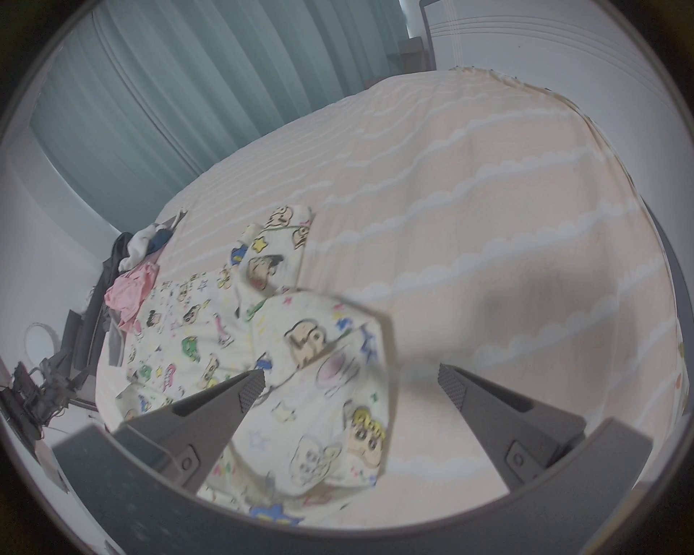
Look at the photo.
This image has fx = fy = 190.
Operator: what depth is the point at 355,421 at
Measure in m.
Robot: 0.128 metres
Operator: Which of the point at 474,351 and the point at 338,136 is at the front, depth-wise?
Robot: the point at 474,351
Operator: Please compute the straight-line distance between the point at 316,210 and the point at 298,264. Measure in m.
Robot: 0.101 metres
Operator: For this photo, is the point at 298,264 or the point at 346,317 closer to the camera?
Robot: the point at 346,317
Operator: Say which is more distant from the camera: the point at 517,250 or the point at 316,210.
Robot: the point at 316,210
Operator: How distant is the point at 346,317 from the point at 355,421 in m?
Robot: 0.087 metres
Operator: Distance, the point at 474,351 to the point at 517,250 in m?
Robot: 0.089 metres
